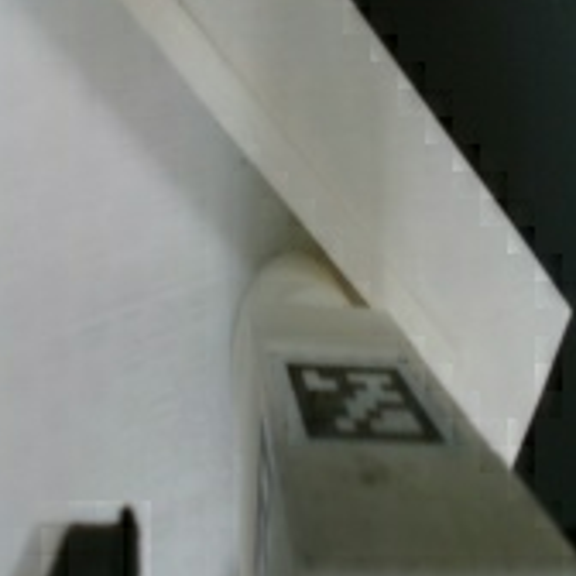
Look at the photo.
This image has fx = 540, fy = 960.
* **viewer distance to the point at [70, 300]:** 5.2in.
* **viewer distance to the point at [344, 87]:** 4.4in.
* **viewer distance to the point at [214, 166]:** 5.3in.
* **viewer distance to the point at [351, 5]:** 4.3in.
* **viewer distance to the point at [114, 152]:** 5.1in.
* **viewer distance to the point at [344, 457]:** 2.7in.
